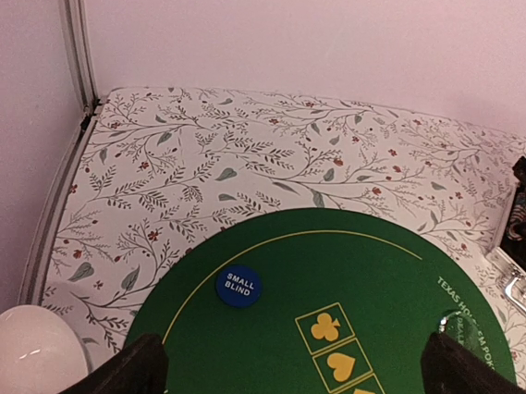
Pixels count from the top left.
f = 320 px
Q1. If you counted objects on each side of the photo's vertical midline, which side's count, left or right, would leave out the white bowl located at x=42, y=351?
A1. right

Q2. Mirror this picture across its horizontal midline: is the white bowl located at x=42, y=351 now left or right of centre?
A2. left

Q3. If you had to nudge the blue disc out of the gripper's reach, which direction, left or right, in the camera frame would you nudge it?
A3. left

